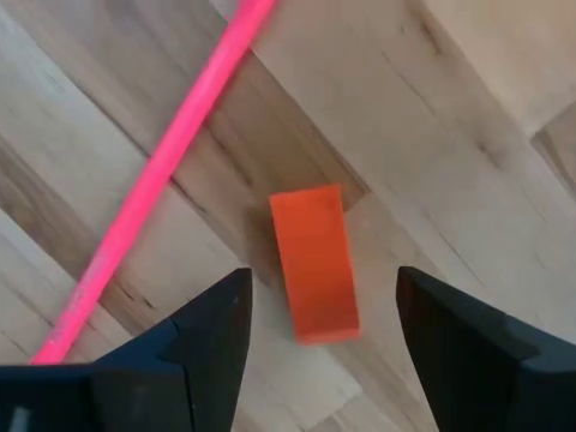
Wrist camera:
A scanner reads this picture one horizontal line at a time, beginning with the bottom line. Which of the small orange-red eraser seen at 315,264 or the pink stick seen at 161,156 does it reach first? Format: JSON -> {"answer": "the small orange-red eraser"}
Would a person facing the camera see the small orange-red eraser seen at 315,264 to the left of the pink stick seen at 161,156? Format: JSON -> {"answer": "yes"}
